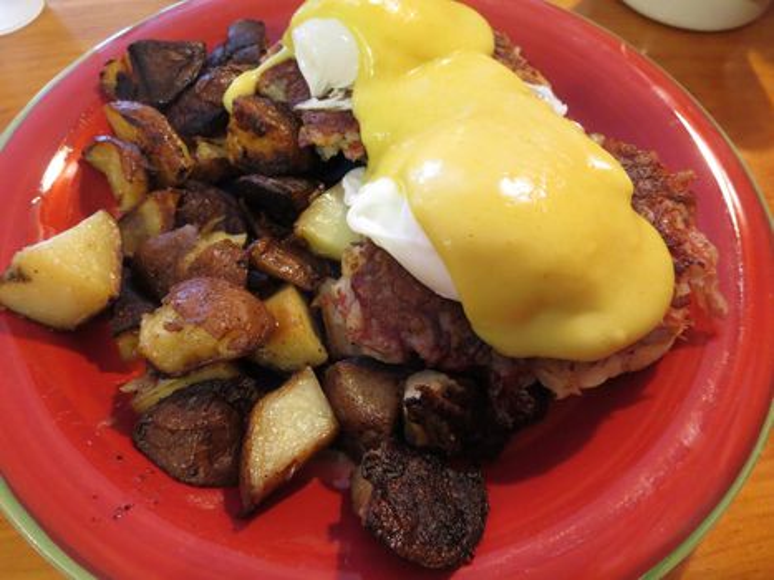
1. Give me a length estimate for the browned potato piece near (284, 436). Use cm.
4.0
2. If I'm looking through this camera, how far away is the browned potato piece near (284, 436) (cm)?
28.8
